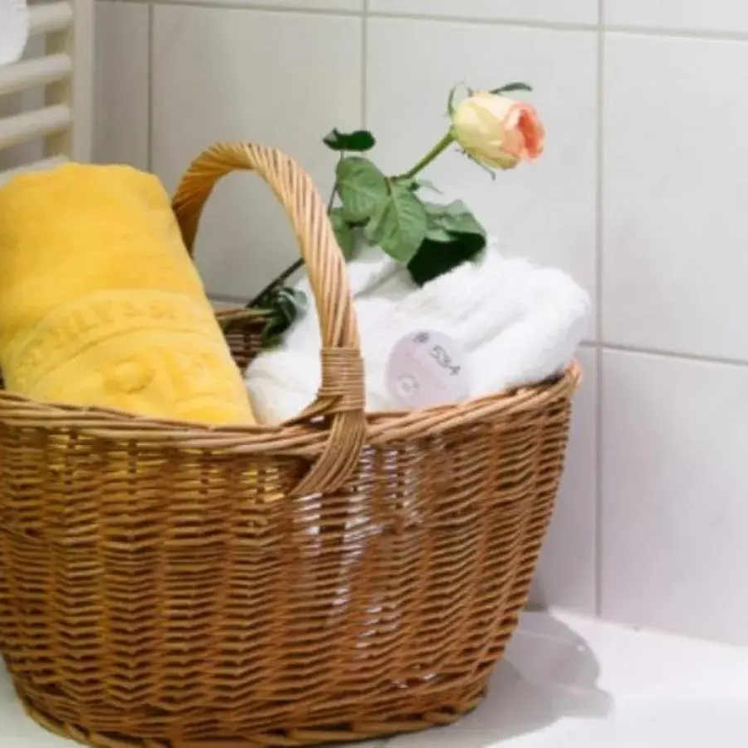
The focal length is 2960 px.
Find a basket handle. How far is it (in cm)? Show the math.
Location: (323, 286)
Endpoints: (244, 143), (355, 467)
Span in the image = √((355 − 244)² + (467 − 143)²) = 342 px
Physical span ≈ 20.9 cm
Depth = focal length × physical span ÷ span in the image = 2960 × 20.9 ÷ 342 = 180.9 cm
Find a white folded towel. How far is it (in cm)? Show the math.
Location: (453, 305)
Endpoints: (247, 369), (587, 299)
Span in the image = √((587 − 247)² + (369 − 299)²) = 347 px
Physical span ≈ 23.0 cm
Depth = focal length × physical span ÷ span in the image = 2960 × 23.0 ÷ 347 = 196.2 cm
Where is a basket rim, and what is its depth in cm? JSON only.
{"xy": [217, 437], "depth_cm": 180.7}
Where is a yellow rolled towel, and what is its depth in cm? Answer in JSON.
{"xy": [101, 297], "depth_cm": 190.6}
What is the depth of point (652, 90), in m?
2.063
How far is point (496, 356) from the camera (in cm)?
192.4
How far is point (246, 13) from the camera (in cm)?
222.4
